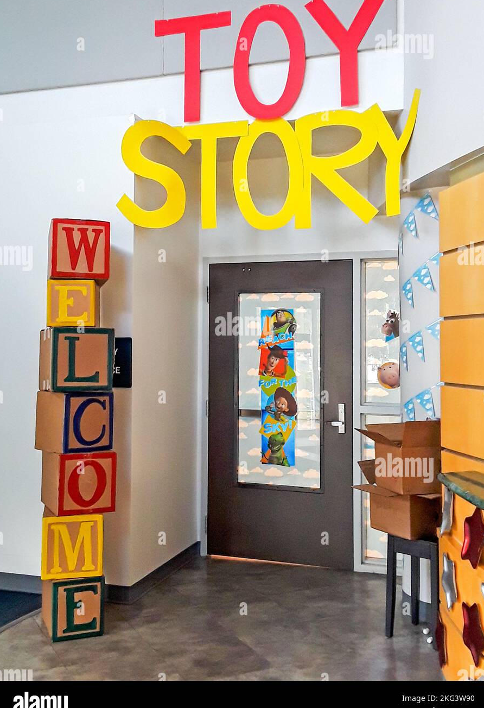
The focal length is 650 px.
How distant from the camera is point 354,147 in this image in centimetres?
325

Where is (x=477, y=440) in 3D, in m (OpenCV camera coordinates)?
(0.93, 0.34, 2.55)

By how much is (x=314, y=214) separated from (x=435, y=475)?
1970 mm

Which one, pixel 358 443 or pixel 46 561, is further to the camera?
pixel 358 443

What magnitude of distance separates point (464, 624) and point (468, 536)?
0.34 m

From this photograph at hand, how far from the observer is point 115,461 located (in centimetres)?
309

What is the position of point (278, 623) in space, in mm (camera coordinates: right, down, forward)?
(182, 1355, 3257)

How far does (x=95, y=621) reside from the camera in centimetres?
305

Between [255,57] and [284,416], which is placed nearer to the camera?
[255,57]

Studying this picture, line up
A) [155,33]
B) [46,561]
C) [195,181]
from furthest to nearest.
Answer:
1. [195,181]
2. [155,33]
3. [46,561]

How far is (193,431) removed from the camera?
14.4 ft

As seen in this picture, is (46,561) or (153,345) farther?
(153,345)

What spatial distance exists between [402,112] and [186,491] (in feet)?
8.67

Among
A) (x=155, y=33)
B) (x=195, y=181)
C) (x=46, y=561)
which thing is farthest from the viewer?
(x=195, y=181)

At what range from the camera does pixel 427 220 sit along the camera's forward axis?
10.8ft

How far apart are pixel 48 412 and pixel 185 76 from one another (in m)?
2.00

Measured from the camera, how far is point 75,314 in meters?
3.08

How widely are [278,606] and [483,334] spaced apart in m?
1.88

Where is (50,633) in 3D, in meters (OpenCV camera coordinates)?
(-0.89, 1.30, 3.00)

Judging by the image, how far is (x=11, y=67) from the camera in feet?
13.0

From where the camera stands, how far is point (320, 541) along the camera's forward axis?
415 centimetres

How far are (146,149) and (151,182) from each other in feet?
0.61

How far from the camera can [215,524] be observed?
4.38 metres
